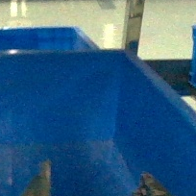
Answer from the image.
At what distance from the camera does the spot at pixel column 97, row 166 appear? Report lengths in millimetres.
632
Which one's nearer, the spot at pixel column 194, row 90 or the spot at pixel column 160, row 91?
spot at pixel column 160, row 91
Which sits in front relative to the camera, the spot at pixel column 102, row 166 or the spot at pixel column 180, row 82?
spot at pixel column 102, row 166
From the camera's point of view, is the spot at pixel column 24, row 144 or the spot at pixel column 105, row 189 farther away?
spot at pixel column 24, row 144
